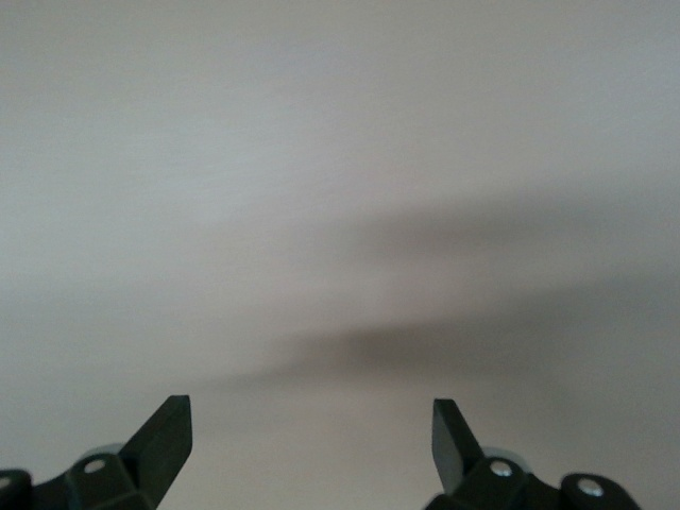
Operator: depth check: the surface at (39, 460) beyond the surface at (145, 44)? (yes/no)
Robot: yes
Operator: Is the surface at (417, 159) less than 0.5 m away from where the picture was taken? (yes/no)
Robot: yes
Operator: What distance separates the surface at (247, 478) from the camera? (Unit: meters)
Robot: around 0.269 m
